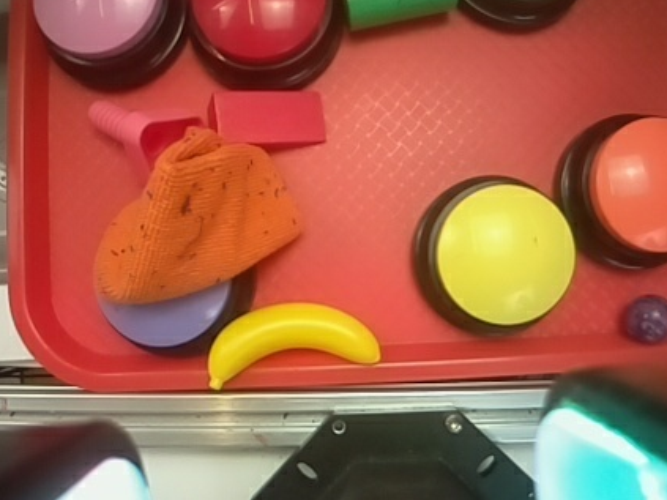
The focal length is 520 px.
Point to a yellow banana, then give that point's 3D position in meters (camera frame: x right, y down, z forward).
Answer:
[294, 338], at (-0.021, 0.046, 0.273)

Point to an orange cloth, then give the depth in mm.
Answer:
(194,218), 222 mm

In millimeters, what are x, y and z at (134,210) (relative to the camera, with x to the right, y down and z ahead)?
(-81, -16, 214)

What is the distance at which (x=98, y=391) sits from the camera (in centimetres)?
28.1

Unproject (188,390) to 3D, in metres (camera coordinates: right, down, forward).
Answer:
(-0.079, 0.076, 0.282)

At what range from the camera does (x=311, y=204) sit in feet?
0.96

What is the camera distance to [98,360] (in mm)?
285

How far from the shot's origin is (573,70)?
300mm

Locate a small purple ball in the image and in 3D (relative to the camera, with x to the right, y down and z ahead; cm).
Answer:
(648, 317), at (17.3, 3.7, 27.3)

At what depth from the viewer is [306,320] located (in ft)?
0.90

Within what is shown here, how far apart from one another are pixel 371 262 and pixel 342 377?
0.213 ft

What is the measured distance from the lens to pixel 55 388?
0.29 metres

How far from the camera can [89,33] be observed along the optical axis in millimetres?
277

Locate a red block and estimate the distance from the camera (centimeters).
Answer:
(267,119), 28.8 centimeters

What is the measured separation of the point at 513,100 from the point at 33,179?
0.28 meters

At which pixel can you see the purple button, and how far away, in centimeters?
(171, 320), 26.3 centimeters

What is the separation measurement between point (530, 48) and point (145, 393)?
0.29 meters

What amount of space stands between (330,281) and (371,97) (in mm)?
108

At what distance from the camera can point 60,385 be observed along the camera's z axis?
28.8 cm

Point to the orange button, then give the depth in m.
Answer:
(652, 185), 0.260 m
